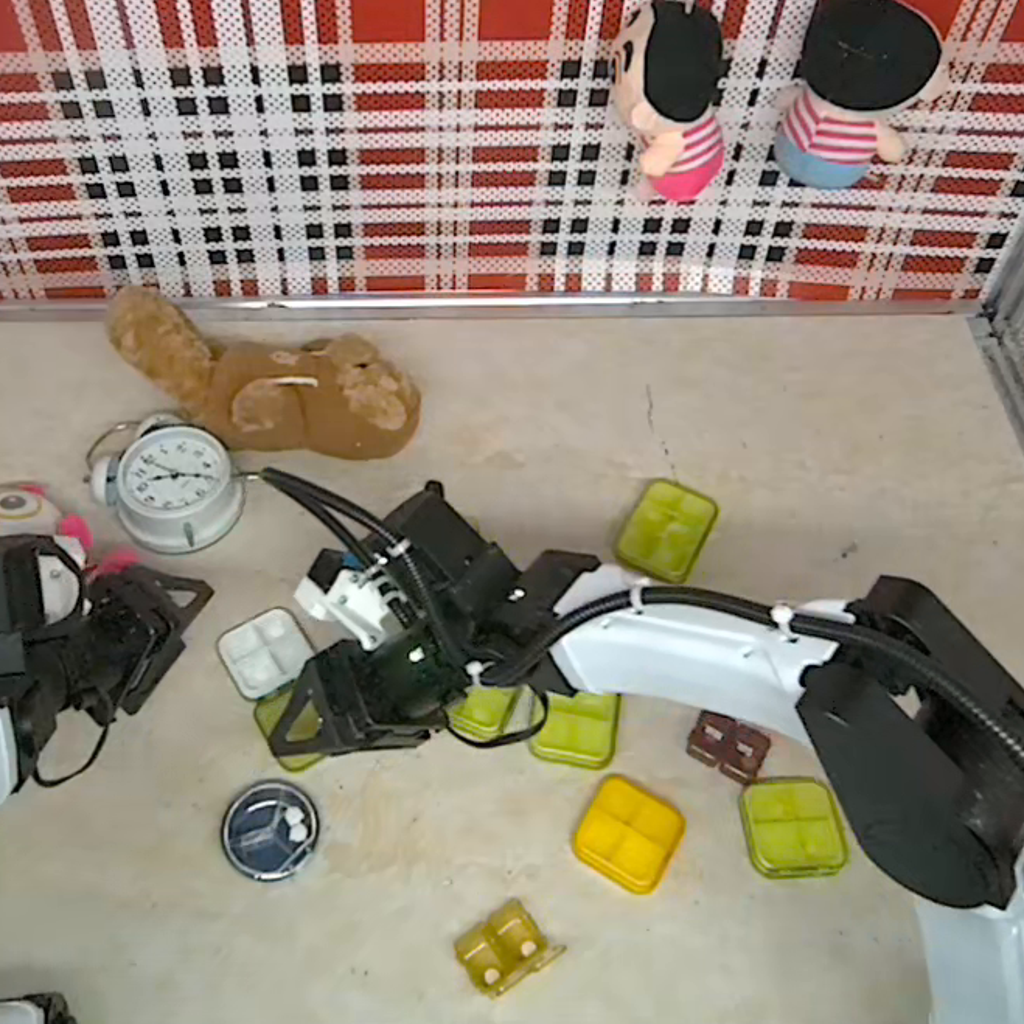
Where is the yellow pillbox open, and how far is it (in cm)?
(628, 836), 86.5 cm
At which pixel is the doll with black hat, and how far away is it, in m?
(864, 53), 0.945 m
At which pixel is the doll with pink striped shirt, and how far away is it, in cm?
(667, 56), 97.0 cm
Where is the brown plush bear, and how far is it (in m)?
(316, 395), 1.044 m
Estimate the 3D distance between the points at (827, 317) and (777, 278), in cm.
7.0
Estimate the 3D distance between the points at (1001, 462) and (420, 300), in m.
0.626
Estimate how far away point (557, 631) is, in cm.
64.9
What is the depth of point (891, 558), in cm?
104.6
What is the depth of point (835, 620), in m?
0.547
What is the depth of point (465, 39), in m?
1.039
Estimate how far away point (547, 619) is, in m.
0.661
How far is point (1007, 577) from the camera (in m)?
1.039
